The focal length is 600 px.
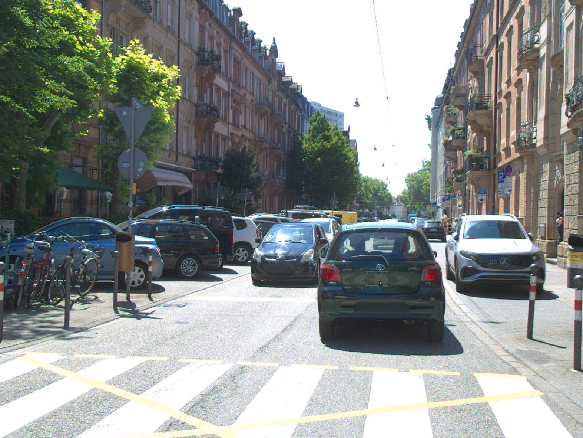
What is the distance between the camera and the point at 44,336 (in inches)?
310

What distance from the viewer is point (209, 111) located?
43.4 meters

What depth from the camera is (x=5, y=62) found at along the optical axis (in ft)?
42.9

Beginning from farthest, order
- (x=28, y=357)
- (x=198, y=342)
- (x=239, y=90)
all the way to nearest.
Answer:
1. (x=239, y=90)
2. (x=198, y=342)
3. (x=28, y=357)

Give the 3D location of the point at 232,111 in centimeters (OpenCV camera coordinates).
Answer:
(-509, -881, 5128)

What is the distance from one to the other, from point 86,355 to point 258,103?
179ft

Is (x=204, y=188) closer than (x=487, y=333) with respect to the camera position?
No

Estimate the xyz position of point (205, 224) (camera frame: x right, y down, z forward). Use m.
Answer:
(-2.36, 0.14, 16.45)

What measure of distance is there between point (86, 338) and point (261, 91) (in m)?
55.3

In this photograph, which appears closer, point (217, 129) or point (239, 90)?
point (217, 129)

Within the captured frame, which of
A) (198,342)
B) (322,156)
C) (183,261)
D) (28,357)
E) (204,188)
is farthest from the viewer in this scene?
(322,156)

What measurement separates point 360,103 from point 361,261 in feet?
114

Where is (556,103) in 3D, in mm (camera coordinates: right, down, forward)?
(9664, -4025, 21881)

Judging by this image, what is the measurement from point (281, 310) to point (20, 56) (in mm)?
6470

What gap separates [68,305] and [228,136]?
4079cm

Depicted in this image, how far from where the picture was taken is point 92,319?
924cm

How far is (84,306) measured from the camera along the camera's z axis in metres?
9.28

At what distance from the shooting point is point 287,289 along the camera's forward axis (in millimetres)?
13804

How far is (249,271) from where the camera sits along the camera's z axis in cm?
1862

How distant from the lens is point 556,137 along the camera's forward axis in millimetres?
21871

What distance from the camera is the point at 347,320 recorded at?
7204 mm

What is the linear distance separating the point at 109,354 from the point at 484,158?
3268 cm

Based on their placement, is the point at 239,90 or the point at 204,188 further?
the point at 239,90
